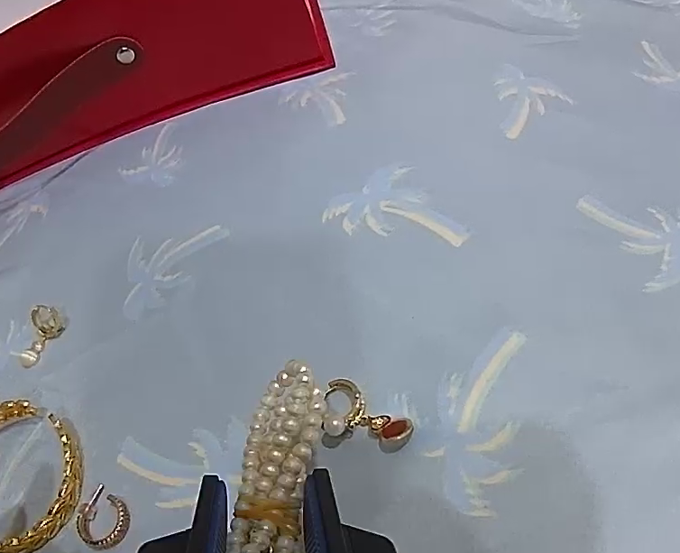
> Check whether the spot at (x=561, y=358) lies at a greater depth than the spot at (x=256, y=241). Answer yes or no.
no
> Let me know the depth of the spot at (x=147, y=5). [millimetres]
241
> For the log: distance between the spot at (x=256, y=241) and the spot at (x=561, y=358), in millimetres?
119
